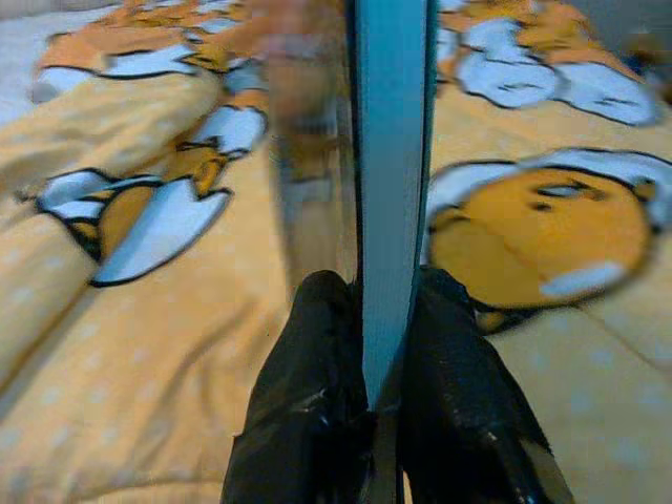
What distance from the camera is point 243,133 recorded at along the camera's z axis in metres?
0.40

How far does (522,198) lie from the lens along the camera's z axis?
27.3cm

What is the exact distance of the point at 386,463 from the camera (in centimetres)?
7.1

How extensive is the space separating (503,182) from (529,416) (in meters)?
0.25

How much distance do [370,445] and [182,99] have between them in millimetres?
393

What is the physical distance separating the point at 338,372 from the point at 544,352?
6.96 inches

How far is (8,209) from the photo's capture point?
11.19 inches

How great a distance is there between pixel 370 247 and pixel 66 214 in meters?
0.29

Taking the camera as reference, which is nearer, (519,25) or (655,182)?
(655,182)

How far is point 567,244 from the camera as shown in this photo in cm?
24.3

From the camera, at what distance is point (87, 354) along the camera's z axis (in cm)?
24.0

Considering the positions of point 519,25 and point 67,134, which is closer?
point 67,134

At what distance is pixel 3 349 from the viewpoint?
235 mm

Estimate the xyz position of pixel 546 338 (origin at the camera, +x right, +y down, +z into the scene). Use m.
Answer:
(0.103, 0.044, 0.208)

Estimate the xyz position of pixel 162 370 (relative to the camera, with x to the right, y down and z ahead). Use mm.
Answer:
(-94, 64, 227)

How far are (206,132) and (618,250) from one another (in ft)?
1.15

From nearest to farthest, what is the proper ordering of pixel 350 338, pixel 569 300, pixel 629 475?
pixel 350 338
pixel 629 475
pixel 569 300

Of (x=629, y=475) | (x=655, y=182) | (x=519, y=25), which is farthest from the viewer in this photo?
(x=519, y=25)

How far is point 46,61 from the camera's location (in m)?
0.46

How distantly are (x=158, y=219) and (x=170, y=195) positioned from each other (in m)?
0.03

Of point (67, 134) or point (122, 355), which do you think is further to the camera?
point (67, 134)

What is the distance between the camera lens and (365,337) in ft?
0.23

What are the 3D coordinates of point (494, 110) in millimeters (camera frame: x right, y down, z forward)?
(140, -123, 374)
